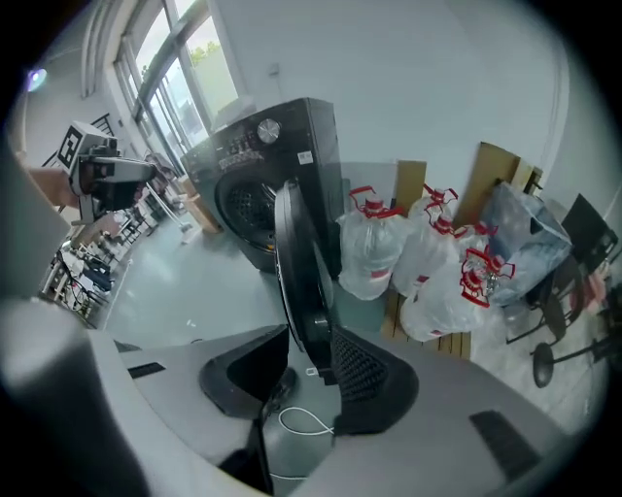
Along the viewing direction, how far away is the washing machine, in cm? Not visible? Then just say NOT_FOUND. Answer: 40.2
